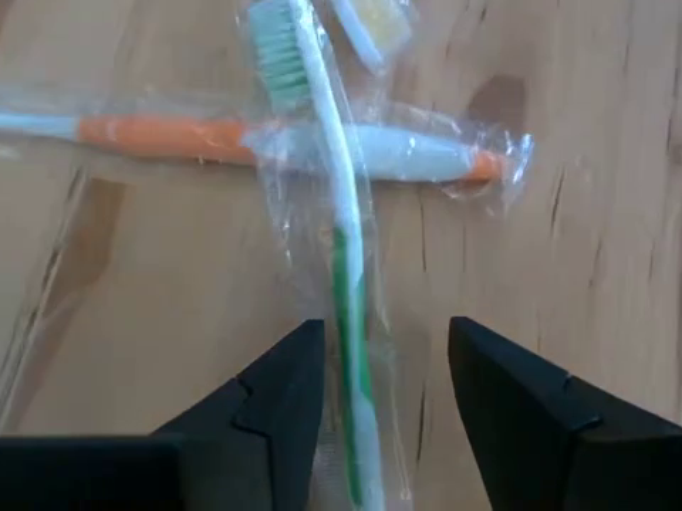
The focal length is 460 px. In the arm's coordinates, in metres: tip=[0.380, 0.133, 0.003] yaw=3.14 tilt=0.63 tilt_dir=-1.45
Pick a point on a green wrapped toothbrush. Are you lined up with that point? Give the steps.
Green wrapped toothbrush: at (340, 270)
Where the gripper would land if lowered straight down: (395, 336)
Error right in the picture ≈ -0.012 m
Error up in the picture ≈ 0.014 m
Picture right, in the arm's axes = (cos(yaw), sin(yaw)) = (cos(3.14), sin(3.14)) = (-1.000, 0.002)
Picture up, in the arm's axes = (-sin(yaw), cos(yaw)) = (-0.002, -1.000)
Move = error right * picture right + error up * picture up = -0.012 * (-1.000, 0.002) + 0.014 * (-0.002, -1.000) = (0.012, -0.014) m
Target = tip + move = (0.380, 0.133) + (0.012, -0.014) = (0.392, 0.119) m
Distance to move = sqrt(0.012^2 + (-0.014)^2) = 0.018 m
Lined up (within 0.02 m)? 0.018 < 0.02, so yes
